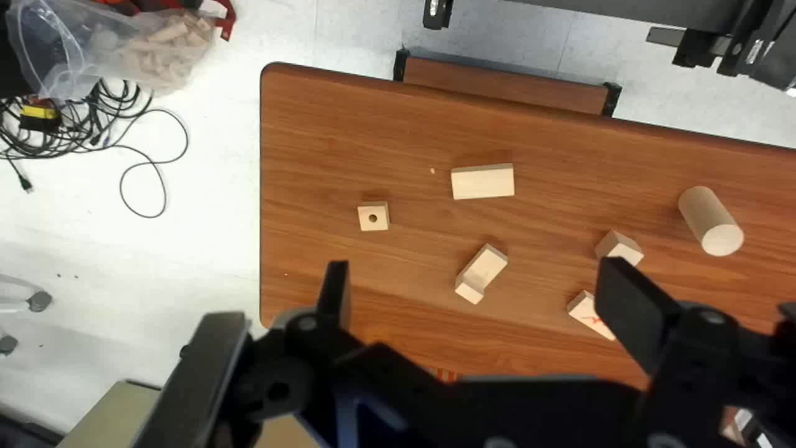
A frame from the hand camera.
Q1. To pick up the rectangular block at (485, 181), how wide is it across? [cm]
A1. 3.2cm.

